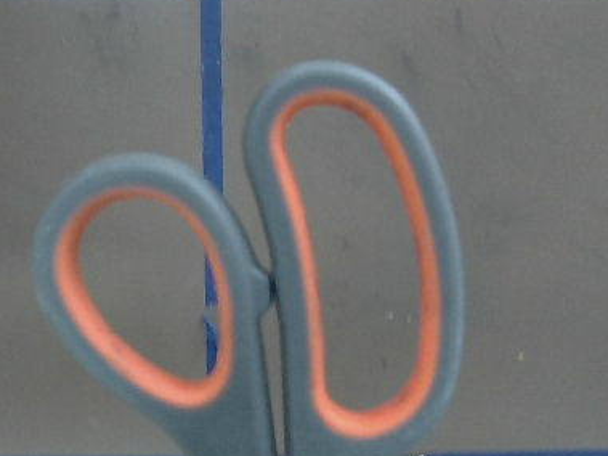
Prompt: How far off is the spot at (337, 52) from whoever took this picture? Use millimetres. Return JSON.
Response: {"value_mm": 373}

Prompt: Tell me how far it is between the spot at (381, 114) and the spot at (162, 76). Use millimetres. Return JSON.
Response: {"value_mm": 111}

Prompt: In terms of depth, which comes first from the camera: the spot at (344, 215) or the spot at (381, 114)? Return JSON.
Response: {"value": "spot at (381, 114)"}

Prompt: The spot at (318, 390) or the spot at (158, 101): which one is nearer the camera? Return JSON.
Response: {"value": "spot at (318, 390)"}

